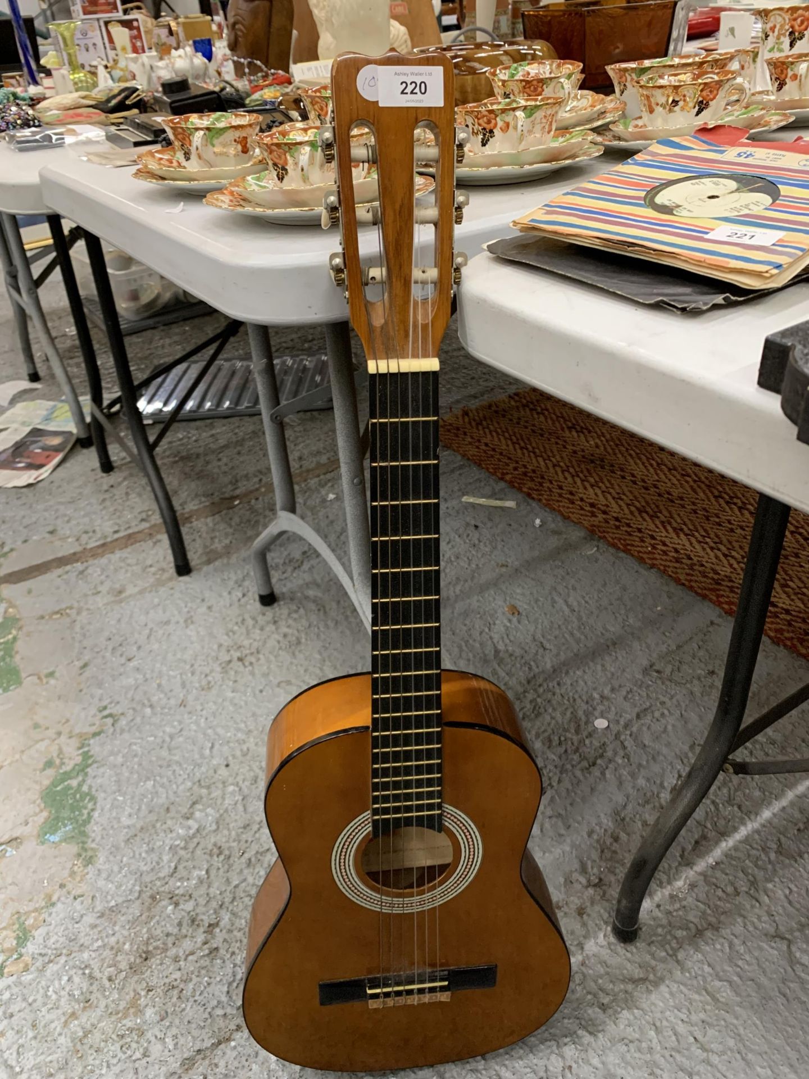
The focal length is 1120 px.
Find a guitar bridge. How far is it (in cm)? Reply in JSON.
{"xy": [408, 986], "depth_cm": 99.7}
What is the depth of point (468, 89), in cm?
119.8
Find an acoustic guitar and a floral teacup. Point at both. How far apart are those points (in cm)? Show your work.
Acoustic guitar: at (401, 733), depth ~ 91.7 cm
Floral teacup: at (301, 155), depth ~ 97.0 cm
Offset across the image ~ 49.8 cm
Depth offset = 97.0 - 91.7 = 5.3 cm
Distance = sqrt(offset across the image**2 + depth offset**2) = sqrt(49.8**2 + 5.3**2) = 50.1 cm
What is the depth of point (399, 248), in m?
0.875
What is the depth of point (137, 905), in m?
1.212
